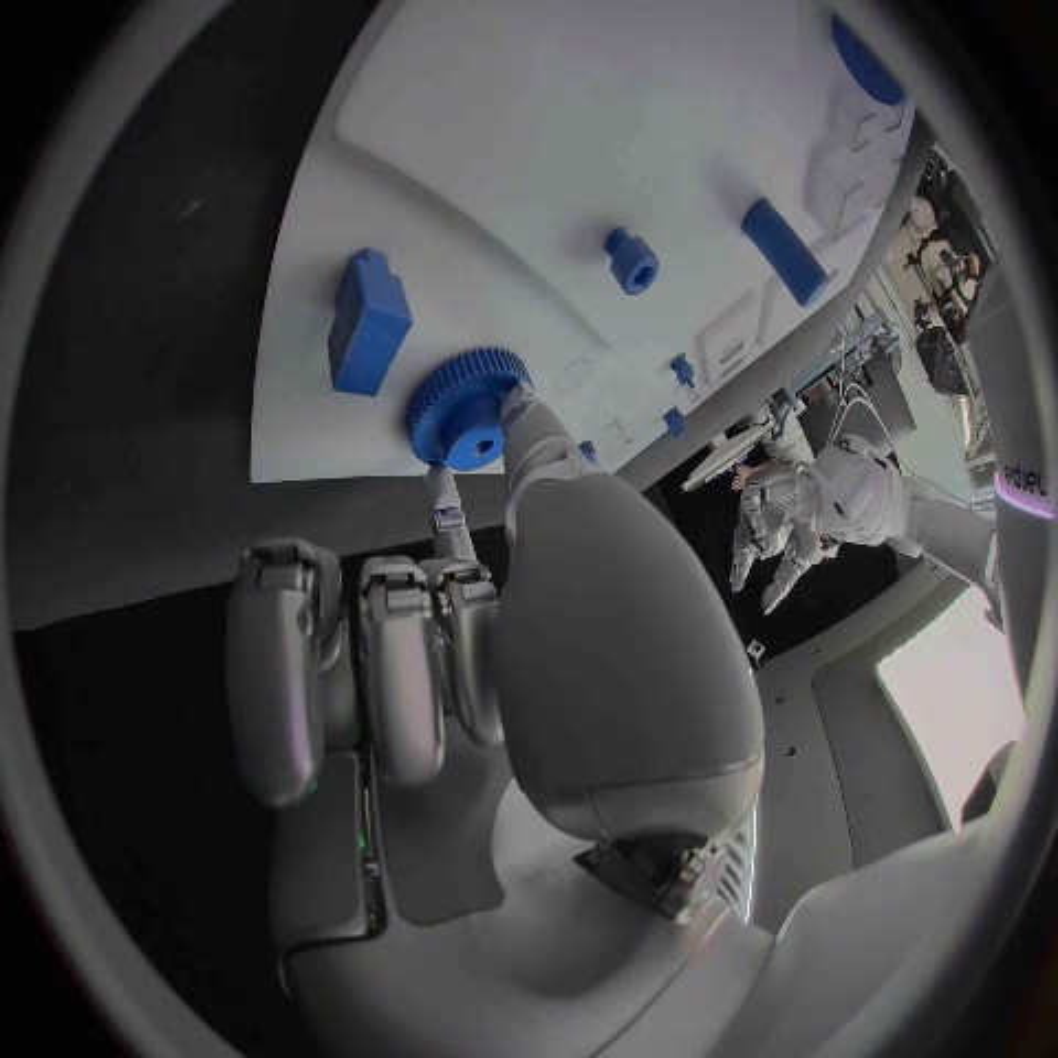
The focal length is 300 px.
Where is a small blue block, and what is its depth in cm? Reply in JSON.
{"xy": [373, 318], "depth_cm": 5.2}
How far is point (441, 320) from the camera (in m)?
0.09
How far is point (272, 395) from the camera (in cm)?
7.5
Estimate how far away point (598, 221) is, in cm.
6.6
